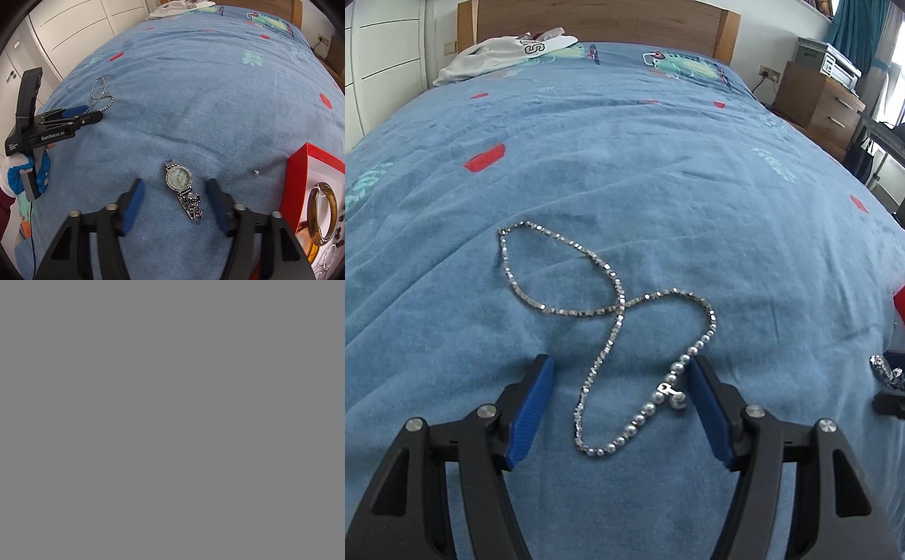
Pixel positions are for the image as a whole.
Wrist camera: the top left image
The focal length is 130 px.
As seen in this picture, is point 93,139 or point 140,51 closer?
point 93,139

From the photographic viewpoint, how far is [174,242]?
9.1 cm

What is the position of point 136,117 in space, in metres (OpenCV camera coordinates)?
(-0.049, -0.038, 0.159)

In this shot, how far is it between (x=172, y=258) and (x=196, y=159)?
0.310 feet

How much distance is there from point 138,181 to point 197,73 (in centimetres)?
17.4

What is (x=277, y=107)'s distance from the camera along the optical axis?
13.5 cm

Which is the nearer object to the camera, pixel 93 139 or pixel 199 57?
pixel 93 139

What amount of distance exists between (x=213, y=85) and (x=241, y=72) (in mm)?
69

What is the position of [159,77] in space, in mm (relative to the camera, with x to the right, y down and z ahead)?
(-26, -108, 188)

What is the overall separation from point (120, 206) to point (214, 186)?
0.069m

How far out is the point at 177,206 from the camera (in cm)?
10.6

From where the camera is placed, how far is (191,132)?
13.6 cm

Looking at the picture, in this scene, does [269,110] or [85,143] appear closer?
[269,110]

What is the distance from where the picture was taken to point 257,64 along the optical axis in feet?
0.622

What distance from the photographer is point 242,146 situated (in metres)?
0.119

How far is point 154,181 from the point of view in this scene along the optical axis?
12.0 cm

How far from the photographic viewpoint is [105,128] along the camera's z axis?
0.163m

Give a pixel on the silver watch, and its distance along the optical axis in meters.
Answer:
(183,189), 0.111 meters
